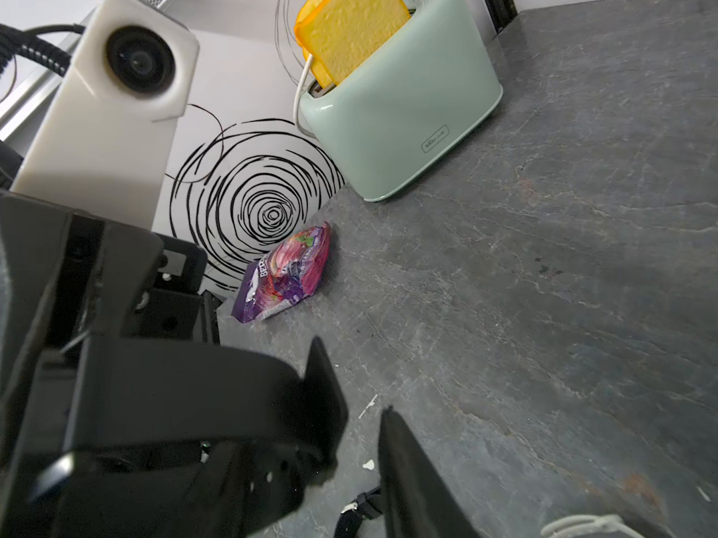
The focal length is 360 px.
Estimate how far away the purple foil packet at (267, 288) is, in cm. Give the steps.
True size ~ 16.1 cm
Endpoints: (232, 313), (329, 246)
Size in the image = sqrt((329 - 232)**2 + (313 - 246)**2) = 118 px
Distance from the camera = focal length * true size / size in the image = 360 * 16.1 / 118 = 49.1 cm
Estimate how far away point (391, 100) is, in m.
0.42
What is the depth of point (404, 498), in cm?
6.8
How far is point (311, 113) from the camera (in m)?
0.44
